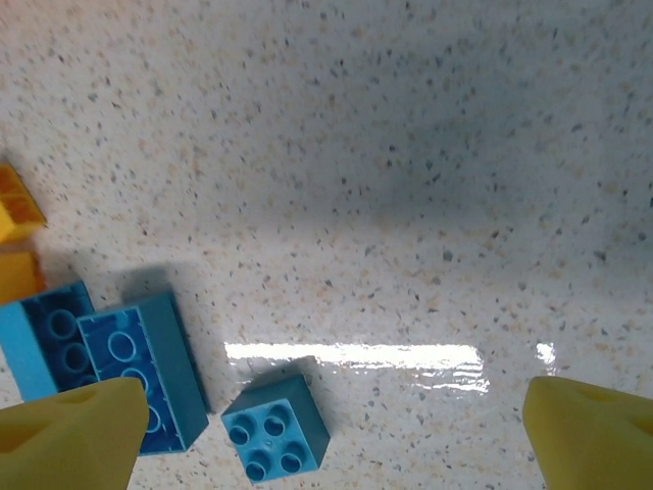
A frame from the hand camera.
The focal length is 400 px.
remaining fingertip advance to the small blue brick at [277, 427]	4.0 cm.
offset from gripper axis to the small blue brick at [277, 427]	Left by 2.1 cm / down by 5.8 cm.
